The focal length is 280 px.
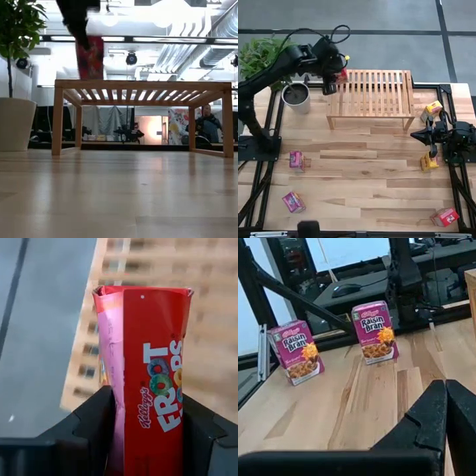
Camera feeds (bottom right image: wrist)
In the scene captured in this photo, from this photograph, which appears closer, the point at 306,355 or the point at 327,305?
the point at 306,355

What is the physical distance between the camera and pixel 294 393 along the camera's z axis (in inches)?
24.39

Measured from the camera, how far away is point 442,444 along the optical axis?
0.196 feet

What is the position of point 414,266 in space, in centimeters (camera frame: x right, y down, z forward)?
(14.2, -22.3, 67.6)

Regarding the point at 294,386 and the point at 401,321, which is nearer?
the point at 294,386

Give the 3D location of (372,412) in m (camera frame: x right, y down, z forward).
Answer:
(0.027, 0.088, 0.453)

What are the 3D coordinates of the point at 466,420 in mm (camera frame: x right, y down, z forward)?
(28, 17, 69)

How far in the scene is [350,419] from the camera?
18.11 inches

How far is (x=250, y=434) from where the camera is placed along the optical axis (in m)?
0.520

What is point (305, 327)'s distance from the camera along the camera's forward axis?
643 mm

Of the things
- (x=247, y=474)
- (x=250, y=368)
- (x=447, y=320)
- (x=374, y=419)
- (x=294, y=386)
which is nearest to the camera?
(x=247, y=474)

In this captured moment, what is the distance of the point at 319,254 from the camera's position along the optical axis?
152.28 inches

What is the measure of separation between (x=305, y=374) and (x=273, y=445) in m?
0.217

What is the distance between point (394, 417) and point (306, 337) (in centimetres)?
30.7

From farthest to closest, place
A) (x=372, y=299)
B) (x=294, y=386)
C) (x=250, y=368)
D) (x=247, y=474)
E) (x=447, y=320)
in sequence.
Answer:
(x=372, y=299) → (x=250, y=368) → (x=447, y=320) → (x=294, y=386) → (x=247, y=474)

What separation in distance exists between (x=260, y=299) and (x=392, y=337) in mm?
378

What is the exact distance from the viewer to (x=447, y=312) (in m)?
0.762

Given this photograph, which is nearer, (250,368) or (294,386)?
(294,386)

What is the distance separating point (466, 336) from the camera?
24.35 inches

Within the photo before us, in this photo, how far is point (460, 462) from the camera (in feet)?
0.251

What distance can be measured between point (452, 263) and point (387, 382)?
892 millimetres

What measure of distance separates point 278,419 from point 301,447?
116mm

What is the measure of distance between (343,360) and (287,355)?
13.7 centimetres
